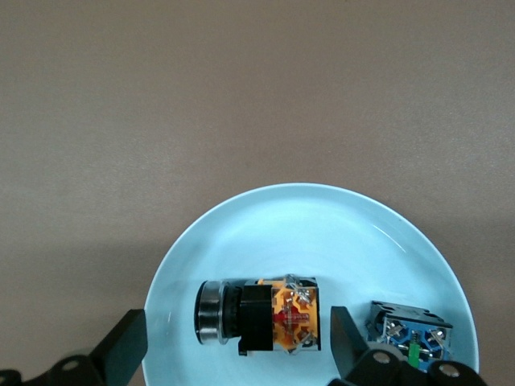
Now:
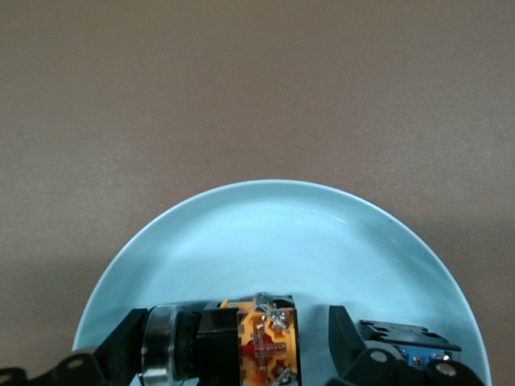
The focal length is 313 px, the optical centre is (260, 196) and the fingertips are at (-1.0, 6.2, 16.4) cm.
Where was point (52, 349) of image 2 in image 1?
[124, 310]
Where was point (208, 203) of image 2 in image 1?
[247, 200]
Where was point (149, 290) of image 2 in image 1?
[200, 268]
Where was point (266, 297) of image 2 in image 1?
[294, 277]
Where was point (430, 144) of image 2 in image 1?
[441, 153]
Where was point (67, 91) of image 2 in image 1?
[134, 103]
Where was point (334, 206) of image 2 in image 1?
[353, 206]
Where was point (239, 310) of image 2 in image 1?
[273, 287]
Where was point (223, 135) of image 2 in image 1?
[261, 142]
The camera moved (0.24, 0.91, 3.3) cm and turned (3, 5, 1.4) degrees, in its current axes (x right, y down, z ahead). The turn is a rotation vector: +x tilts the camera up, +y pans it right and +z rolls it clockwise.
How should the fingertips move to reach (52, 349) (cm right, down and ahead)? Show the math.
Match in image 1: (124, 310)
Lens distortion: small
Corrected for the turn = (124, 310) rotated by (-3, -5, -1.4) degrees = (90, 338)
Parallax in x = 90 - 52 = 38 px
Pixels from centre = 90 - 260 = -170 px
Depth = (focal length * move right - pixels from centre * move ahead) / parallax = (313 * 0.24 - (-170) * 3.3) / 38 = (75.12 - (-561)) / 38 = 636.12 / 38 = 16.7 cm
Right of the camera: about -11.2 cm
Down from the camera: about 8.3 cm
From the fingertips = (right, down, depth) - fingertips = (-11.2, 8.3, 16.7) - (-1.0, 6.2, 16.4) = (-10.2, 2.1, 0.3) cm
Between the fingers? no
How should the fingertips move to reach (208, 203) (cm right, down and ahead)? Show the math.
Match in image 1: (247, 200)
Lens distortion: small
Corrected for the turn = (247, 200) rotated by (-3, -5, -1.4) degrees = (220, 217)
Parallax in y = 217 - 203 = 14 px
Pixels from centre = 217 - 196 = 21 px
Depth = (focal length * move down - pixels from centre * move ahead) / parallax = (313 * 0.91 - 21 * 3.3) / 14 = (284.83 - 69.3) / 14 = 215.53 / 14 = 15.4 cm
Right of the camera = (x - centre x) * depth / focal length = (208 - 260) * 15.4 / 313 = -2.6 cm
Down from the camera = (y - centre y) * depth / focal length = (203 - 196) * 15.4 / 313 = 0.3 cm
From the fingertips = (right, down, depth) - fingertips = (-2.6, 0.3, 15.4) - (-1.0, 6.2, 16.4) = (-1.6, -5.9, -1.0) cm
Between the fingers? no
